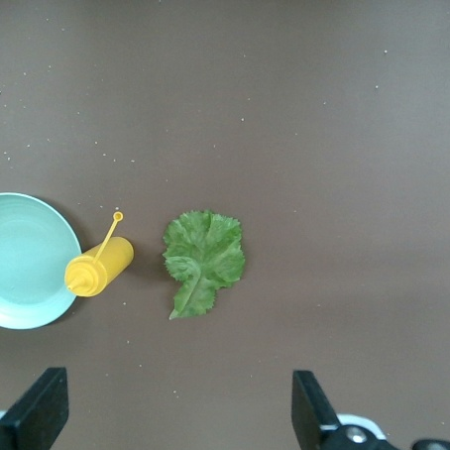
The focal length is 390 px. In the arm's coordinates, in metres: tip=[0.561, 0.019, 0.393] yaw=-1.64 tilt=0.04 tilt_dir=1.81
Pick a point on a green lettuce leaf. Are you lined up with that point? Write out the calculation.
Green lettuce leaf: at (204, 258)
Where the gripper would land: (208, 247)
Offset right in the image ~ -0.005 m
Offset up in the image ~ -0.015 m
Image right, in the arm's axes = (cos(yaw), sin(yaw)) = (cos(-1.64), sin(-1.64)) = (-0.069, -0.998)
Image up, in the arm's axes = (-sin(yaw), cos(yaw)) = (0.998, -0.069)
Move = offset right * image right + offset up * image up = -0.005 * (-0.069, -0.998) + (-0.015) * (0.998, -0.069) = (-0.015, 0.006) m
Goal = tip + move = (0.561, 0.019) + (-0.015, 0.006) = (0.546, 0.025) m
Length of the move = sqrt((-0.015)**2 + 0.006**2) = 0.016 m
Lined up (within 0.02 m)? 0.016 < 0.02, so yes
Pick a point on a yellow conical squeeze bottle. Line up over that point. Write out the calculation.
Yellow conical squeeze bottle: at (94, 268)
Where the gripper would land: (208, 247)
Offset right in the image ~ -0.118 m
Offset up in the image ~ -0.001 m
Image right, in the arm's axes = (cos(yaw), sin(yaw)) = (cos(-1.64), sin(-1.64)) = (-0.069, -0.998)
Image up, in the arm's axes = (-sin(yaw), cos(yaw)) = (0.998, -0.069)
Move = offset right * image right + offset up * image up = -0.118 * (-0.069, -0.998) + (-0.001) * (0.998, -0.069) = (0.007, 0.118) m
Goal = tip + move = (0.561, 0.019) + (0.007, 0.118) = (0.568, 0.137) m
Length of the move = sqrt(0.007**2 + 0.118**2) = 0.118 m
Already lined up (within 0.02 m)? 0.118 >= 0.02, so no
